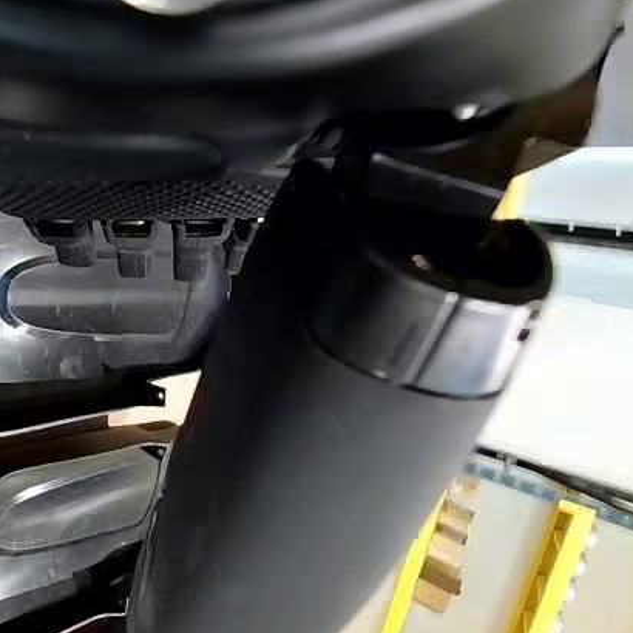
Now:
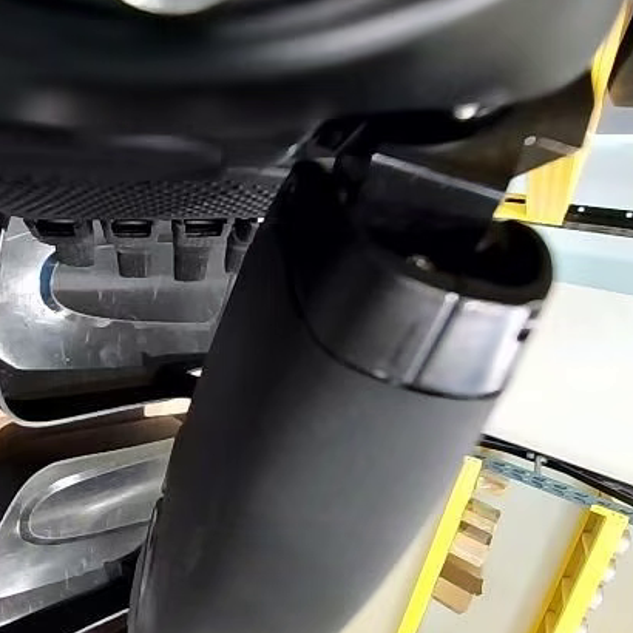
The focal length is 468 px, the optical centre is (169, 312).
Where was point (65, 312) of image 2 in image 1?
[23, 327]
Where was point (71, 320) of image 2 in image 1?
[29, 334]
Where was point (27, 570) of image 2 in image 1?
out of view
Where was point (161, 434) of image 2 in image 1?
[123, 442]
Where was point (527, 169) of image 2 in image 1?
on the gripper
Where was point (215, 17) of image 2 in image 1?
on the gripper
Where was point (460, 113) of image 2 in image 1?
on the gripper
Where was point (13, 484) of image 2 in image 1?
out of view
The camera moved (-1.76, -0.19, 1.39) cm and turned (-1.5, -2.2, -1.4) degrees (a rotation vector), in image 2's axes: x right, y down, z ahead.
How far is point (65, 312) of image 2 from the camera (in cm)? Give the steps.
Same point in image 1: (23, 327)
Lens distortion: small
Corrected for the turn = (23, 327) rotated by (1.5, 2.2, 1.4) degrees = (42, 311)
Parallax in x = 42 - 65 = -23 px
Pixels from centre = 42 - 169 = -127 px
Depth = (focal length * move right - pixels from centre * move ahead) / parallax = (468 * (-1.76) - (-127) * 1.39) / (-23) = (-823.68 - (-176.53)) / (-23) = -647.15 / (-23) = 28.1 cm
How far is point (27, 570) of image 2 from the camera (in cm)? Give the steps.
Same point in image 1: out of view, so can't triangulate
Estimated depth ≈ 33.2 cm
